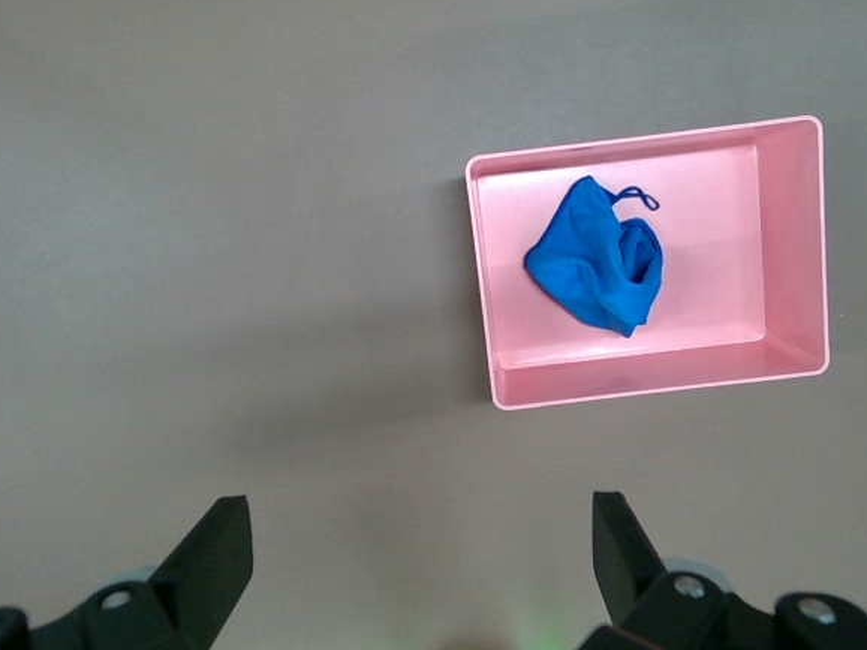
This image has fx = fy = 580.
Operator: Is the robot's tool lined up with the bin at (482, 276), allowing 2 cm of error?
A: Yes
B: No
Robot: B
Operator: fingertips to the bin, forward component along the approach axis only?
A: 25.6 cm
B: 64.7 cm
C: 40.7 cm
D: 16.1 cm
Robot: C
